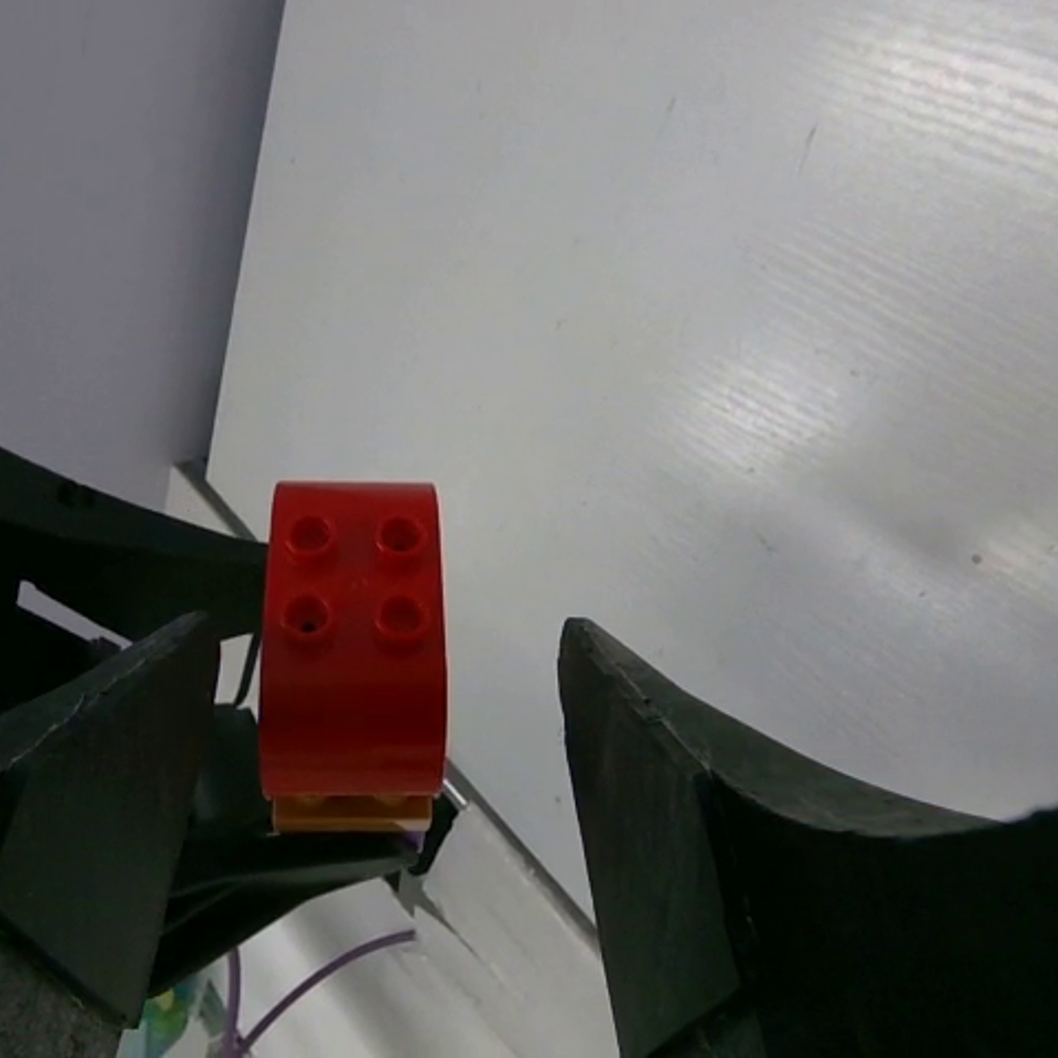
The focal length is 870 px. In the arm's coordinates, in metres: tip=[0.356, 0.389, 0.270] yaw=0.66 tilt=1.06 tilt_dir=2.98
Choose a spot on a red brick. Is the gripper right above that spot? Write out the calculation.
Red brick: at (351, 629)
Spot straight below the gripper: (944, 497)
Error right in the image: about -0.014 m
Error up in the image: about -0.004 m
Image right, in the arm's axes = (cos(yaw), sin(yaw)) = (cos(0.66), sin(0.66)) = (0.790, 0.613)
Image up, in the arm's axes = (-sin(yaw), cos(yaw)) = (-0.613, 0.790)
Move = error right * image right + error up * image up = -0.014 * (0.790, 0.613) + (-0.004) * (-0.613, 0.790) = (-0.009, -0.012) m
Goal = tip + move = (0.356, 0.389) + (-0.009, -0.012) = (0.347, 0.377) m
Length of the move = sqrt((-0.009)^2 + (-0.012)^2) = 0.015 m
Lined up (within 0.02 m)? 0.015 < 0.02, so yes
